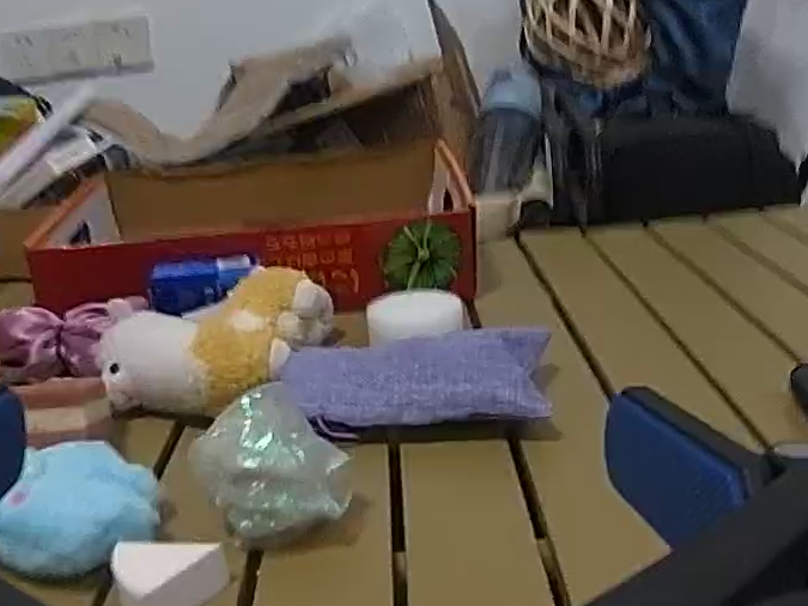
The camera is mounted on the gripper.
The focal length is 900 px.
Which way, left or right, should the robot turn its wrist to bring the glittery bag located at column 274, row 464 to the middle of the picture? -> Left.
To nest the purple pouch located at column 418, row 380 onto the blue plush located at column 71, row 511, which horizontal direction must the purple pouch located at column 418, row 380 move as the camera sees it: left or right? -> Left.
Reading the image line by line, starting at the top like a page of text, which of the white-and-yellow plush located at column 214, row 350 or the blue plush located at column 71, row 511 comes earlier? -> The white-and-yellow plush.
Would the white wedge sponge located at column 172, row 583 survive a crop that discards the right half of the image? -> Yes.
Moving a pointer rightward across the image, is the white-and-yellow plush located at column 214, row 350 reached after the blue plush located at column 71, row 511? -> Yes.
When rendering a z-buffer whose values increase with distance from the camera, which has the larger value, the white wedge sponge located at column 172, row 583 or the white-and-yellow plush located at column 214, row 350? -> The white-and-yellow plush.
